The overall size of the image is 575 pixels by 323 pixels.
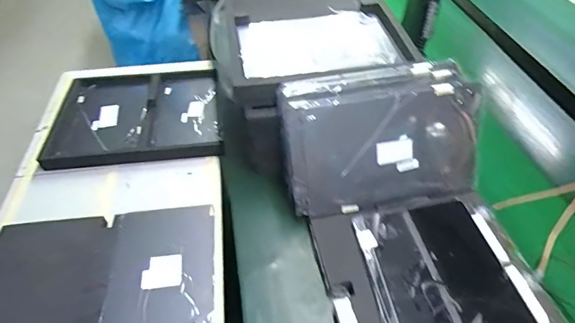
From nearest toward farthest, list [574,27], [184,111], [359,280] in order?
[359,280] → [184,111] → [574,27]

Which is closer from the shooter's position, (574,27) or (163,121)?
(163,121)

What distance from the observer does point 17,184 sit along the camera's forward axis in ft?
2.559

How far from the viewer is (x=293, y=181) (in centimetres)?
55.6

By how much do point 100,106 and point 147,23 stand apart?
438 mm

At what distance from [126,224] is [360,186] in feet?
1.416

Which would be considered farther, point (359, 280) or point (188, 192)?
point (188, 192)

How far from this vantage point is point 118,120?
918mm

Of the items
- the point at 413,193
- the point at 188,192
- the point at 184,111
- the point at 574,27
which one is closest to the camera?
the point at 413,193

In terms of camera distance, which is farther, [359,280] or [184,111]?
[184,111]

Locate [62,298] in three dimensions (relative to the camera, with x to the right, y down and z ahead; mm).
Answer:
(-354, 216, 600)

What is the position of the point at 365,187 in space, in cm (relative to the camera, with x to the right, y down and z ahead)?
(11.5, 3.9, 56.0)

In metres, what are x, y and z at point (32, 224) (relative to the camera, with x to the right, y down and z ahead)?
(-0.461, 0.115, 0.689)

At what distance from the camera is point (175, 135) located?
2.838 feet

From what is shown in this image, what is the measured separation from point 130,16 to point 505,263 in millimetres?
1167

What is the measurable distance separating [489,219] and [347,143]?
0.237 m

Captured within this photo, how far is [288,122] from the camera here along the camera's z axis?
52.3cm

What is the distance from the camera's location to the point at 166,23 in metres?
1.254

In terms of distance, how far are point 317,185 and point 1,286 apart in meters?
0.547

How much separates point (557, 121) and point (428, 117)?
1.225 ft

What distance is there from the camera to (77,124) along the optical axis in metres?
0.845

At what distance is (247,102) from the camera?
54.7cm

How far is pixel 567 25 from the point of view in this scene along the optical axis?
3.960 feet
